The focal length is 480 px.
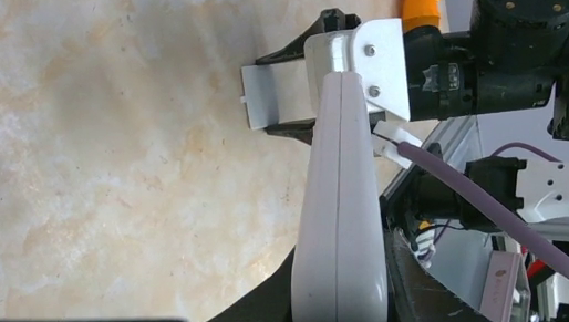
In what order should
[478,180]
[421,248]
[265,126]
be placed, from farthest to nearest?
[421,248] → [478,180] → [265,126]

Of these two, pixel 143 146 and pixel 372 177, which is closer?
pixel 372 177

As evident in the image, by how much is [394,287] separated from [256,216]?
0.29 metres

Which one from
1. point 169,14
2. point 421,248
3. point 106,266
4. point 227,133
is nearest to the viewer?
point 106,266

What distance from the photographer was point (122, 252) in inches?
11.85

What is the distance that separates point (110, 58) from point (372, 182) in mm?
232

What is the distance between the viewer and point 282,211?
42.1 centimetres

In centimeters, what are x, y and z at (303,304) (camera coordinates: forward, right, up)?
(8.0, 0.3, -2.4)

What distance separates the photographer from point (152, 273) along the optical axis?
0.32m

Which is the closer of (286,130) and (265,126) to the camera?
(286,130)

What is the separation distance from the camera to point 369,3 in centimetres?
54.0

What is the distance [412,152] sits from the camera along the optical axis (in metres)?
0.27

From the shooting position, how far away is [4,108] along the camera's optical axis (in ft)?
0.83

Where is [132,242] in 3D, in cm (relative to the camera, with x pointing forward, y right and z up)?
(30.6, -9.2, -5.1)

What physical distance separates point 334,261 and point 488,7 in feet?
0.63

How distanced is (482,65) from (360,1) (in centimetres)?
27.7

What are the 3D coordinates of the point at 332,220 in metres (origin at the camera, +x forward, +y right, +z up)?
(0.093, 0.010, -0.012)

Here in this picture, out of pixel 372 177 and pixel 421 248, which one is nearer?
pixel 372 177

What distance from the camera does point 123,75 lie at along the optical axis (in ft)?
0.99

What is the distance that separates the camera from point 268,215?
40.5 cm

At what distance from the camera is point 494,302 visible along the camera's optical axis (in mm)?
864

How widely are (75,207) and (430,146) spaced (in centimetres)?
51.6

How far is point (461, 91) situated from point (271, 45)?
0.571 feet
